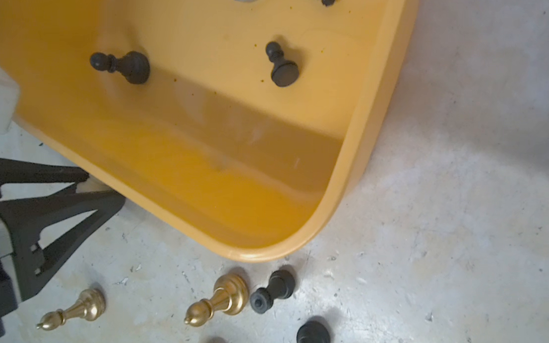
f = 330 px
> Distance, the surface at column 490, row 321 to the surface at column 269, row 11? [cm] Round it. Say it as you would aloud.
Twenty centimetres.
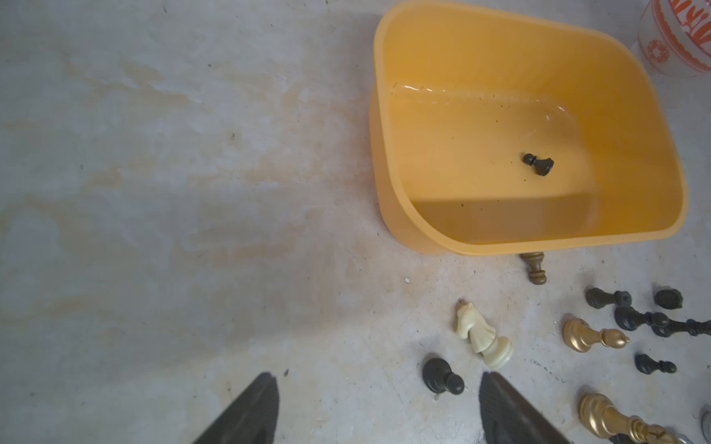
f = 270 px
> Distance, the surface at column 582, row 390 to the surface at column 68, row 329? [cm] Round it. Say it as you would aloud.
Thirty-five centimetres.
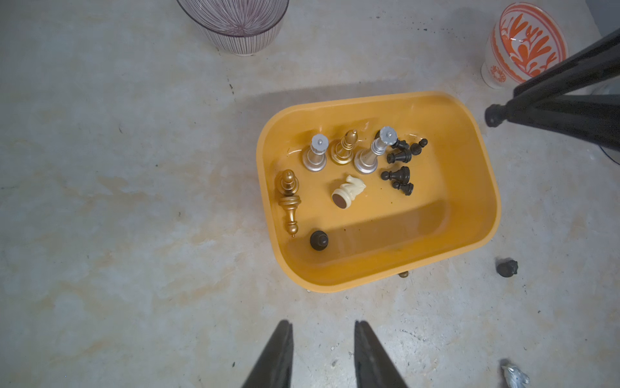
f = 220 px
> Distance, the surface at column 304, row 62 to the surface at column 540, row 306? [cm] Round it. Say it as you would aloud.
Forty-four centimetres.
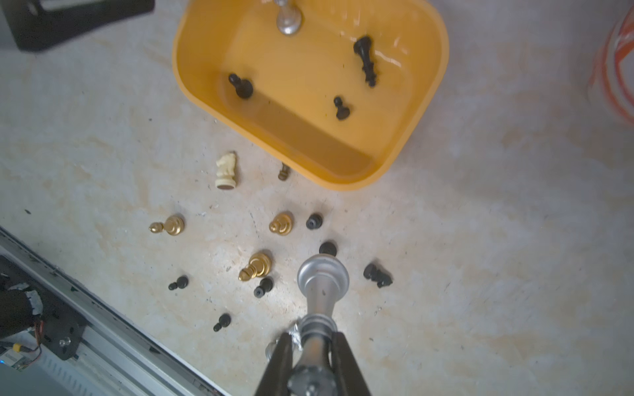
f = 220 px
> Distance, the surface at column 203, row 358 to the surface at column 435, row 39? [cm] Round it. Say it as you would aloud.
Forty-three centimetres.
